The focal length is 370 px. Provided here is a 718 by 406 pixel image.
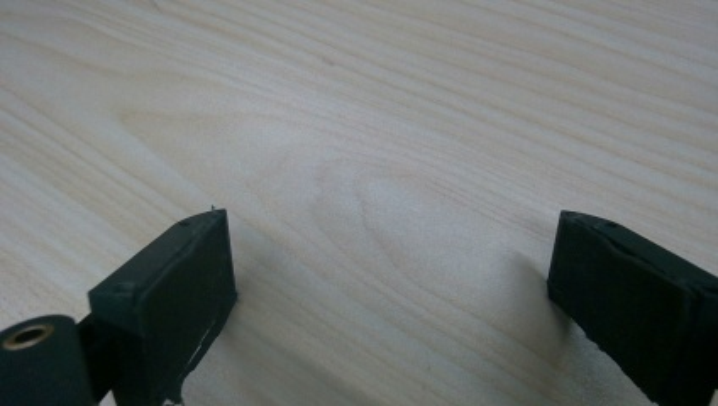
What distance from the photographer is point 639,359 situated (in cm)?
6.4

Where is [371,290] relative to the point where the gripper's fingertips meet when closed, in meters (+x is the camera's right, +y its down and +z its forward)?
(-0.005, 0.017, -0.012)

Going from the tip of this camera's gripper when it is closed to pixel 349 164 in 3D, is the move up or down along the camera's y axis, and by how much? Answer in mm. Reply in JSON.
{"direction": "up", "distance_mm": 19}

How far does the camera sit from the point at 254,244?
0.348 ft

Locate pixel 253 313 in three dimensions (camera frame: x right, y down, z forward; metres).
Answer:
(-0.028, 0.029, 0.097)

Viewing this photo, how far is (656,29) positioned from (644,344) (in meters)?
0.148

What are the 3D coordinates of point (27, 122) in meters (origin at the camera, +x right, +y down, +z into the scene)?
(-0.115, -0.028, 0.127)

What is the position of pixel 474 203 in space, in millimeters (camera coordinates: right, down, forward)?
(36, 0, 112)

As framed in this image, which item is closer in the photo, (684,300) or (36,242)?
(684,300)

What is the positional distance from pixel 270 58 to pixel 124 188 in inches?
2.76

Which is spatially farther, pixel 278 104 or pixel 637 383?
pixel 278 104

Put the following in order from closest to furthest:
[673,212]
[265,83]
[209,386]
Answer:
[209,386], [673,212], [265,83]

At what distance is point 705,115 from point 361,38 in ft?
0.415

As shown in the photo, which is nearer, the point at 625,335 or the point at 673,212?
the point at 625,335

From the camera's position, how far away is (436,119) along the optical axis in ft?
0.418

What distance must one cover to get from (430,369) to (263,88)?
4.23 inches

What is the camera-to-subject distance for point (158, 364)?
0.059m

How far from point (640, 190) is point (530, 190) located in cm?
3.5

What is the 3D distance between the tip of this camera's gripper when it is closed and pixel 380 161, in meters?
0.021

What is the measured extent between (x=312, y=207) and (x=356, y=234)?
0.016 metres

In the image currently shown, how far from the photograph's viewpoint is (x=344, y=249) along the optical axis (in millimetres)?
105

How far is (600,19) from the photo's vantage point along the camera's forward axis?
0.500ft

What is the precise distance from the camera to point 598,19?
0.153 m

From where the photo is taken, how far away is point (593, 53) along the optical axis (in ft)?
0.470

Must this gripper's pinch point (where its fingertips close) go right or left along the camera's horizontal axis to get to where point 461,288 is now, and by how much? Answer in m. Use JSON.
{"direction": "right", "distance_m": 0.019}

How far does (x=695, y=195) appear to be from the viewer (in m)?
0.113

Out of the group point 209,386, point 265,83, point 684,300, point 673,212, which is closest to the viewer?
point 684,300
